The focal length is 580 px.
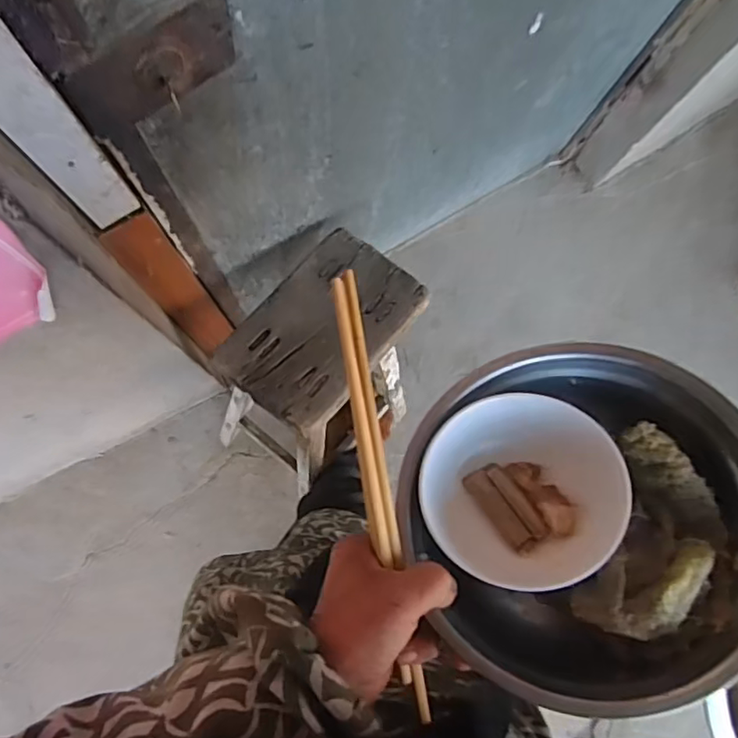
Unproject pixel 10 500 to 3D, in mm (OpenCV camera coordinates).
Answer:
(-766, 278, 1131)

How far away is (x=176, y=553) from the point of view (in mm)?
1198

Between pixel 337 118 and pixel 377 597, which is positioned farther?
pixel 337 118

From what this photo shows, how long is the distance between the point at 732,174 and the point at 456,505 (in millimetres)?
1376

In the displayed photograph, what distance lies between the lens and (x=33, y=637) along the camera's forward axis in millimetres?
1140

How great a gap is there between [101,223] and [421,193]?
64.5 cm

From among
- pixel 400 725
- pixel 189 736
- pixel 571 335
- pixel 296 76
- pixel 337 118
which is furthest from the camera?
pixel 571 335

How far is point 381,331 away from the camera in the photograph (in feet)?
2.80

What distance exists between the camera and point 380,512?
314mm

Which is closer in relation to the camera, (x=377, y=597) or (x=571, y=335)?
(x=377, y=597)

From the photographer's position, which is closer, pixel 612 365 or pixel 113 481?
pixel 612 365

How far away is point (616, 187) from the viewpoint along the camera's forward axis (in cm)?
138.5

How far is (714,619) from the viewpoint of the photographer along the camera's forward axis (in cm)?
32.7

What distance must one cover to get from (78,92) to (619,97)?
3.449ft

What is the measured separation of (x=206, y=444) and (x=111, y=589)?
1.266 feet

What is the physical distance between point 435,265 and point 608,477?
1027 millimetres

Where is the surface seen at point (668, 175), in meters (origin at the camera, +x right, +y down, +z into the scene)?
(0.627, -0.399, 1.413)

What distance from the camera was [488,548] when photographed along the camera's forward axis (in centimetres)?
36.6

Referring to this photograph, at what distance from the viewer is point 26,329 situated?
1.655ft

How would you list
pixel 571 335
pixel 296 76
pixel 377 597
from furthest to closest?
pixel 571 335
pixel 296 76
pixel 377 597

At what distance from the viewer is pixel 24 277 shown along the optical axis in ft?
1.40

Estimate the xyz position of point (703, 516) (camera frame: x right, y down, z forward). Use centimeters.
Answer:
(19.0, 8.7, 35.5)

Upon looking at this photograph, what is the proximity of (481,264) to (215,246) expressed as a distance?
740 millimetres
